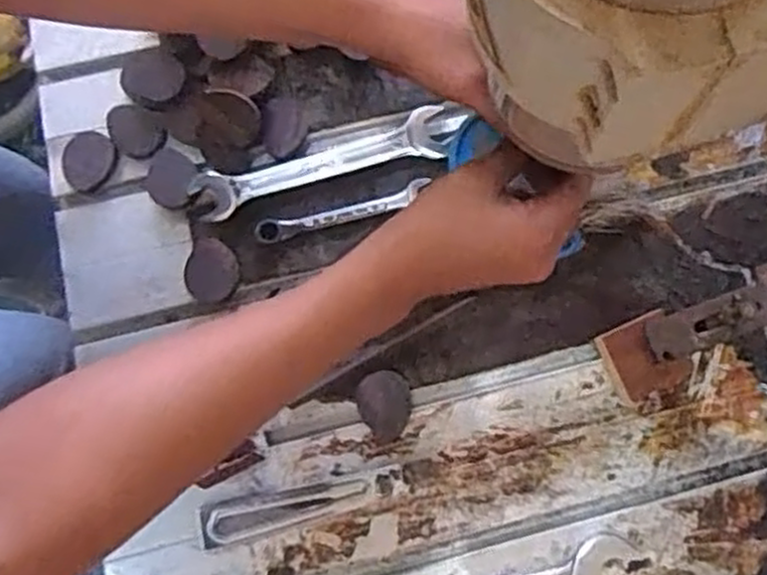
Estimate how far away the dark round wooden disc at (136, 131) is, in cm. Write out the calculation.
Endpoints: (107, 131), (165, 131)
Physical size ≈ 4.3 cm
Size in pixels = 165 − 107 = 58 px
Focal length ≈ 790 px
Distance from the camera = focal length × physical size / size in pixels = 790 × 4.3 / 58 = 58.6 cm
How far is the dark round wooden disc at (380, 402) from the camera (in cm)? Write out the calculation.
Endpoints: (383, 369), (383, 444)
Physical size ≈ 5.1 cm
Size in pixels = 444 − 369 = 75 px
Distance from the camera = focal length × physical size / size in pixels = 790 × 5.1 / 75 = 53.7 cm
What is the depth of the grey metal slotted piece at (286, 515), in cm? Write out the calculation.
Endpoints: (202, 530), (371, 483)
Physical size ≈ 11.6 cm
Size in pixels = √((371 − 202)² + (530 − 483)²) = 175 px
Distance from the camera = focal length × physical size / size in pixels = 790 × 11.6 / 175 = 52.4 cm
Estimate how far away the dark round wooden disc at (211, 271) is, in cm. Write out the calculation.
Endpoints: (211, 237), (212, 305)
Physical size ≈ 4.8 cm
Size in pixels = √((212 − 211)² + (305 − 237)²) = 68 px
Distance from the camera = focal length × physical size / size in pixels = 790 × 4.8 / 68 = 55.8 cm
